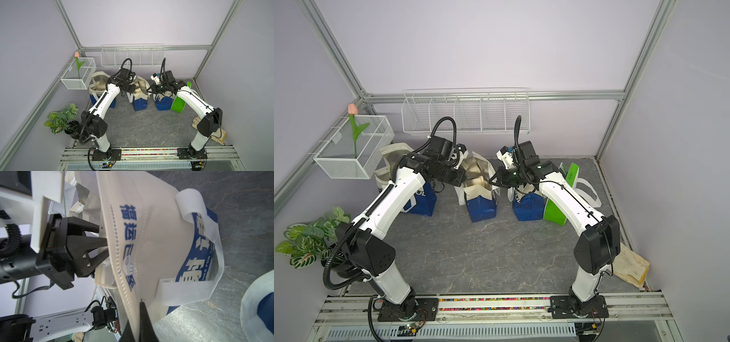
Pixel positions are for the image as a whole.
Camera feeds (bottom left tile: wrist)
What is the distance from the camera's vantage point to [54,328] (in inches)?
13.23

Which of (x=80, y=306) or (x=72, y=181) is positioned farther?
(x=80, y=306)

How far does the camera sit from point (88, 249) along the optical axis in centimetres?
13.6

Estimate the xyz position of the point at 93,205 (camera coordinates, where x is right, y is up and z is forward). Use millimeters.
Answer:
(-135, 139, 292)

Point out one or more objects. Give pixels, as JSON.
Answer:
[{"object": "bag", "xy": [156, 245]}]

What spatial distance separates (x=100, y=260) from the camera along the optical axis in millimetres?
152

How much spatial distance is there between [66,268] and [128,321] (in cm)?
10.2

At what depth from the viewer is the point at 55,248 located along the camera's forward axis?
115 mm

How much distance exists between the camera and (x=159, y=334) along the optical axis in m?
0.348

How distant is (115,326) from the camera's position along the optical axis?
513 mm

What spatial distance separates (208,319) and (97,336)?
70.1 cm

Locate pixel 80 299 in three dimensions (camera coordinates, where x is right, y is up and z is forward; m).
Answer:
(-0.434, -0.328, 0.735)

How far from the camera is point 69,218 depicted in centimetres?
14.2

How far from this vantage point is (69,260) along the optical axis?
128 mm

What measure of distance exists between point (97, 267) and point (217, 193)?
1.225ft

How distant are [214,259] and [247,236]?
0.080 meters

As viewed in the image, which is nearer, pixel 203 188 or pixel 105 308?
pixel 203 188

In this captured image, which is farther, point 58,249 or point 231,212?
point 231,212
